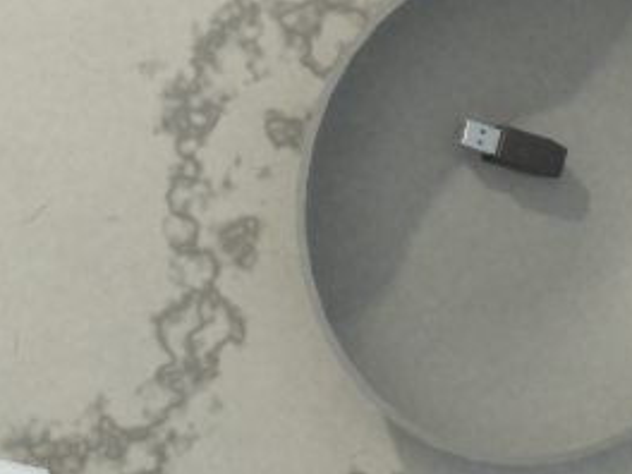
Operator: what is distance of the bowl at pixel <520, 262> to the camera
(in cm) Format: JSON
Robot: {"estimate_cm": 39.5}
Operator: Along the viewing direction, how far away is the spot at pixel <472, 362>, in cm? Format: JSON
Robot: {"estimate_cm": 38.6}
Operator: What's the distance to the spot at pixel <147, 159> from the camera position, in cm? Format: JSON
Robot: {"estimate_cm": 35.2}
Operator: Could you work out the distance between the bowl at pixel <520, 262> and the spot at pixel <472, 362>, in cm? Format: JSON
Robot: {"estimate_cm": 3.8}
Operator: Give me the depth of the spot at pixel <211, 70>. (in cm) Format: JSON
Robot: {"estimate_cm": 35.9}
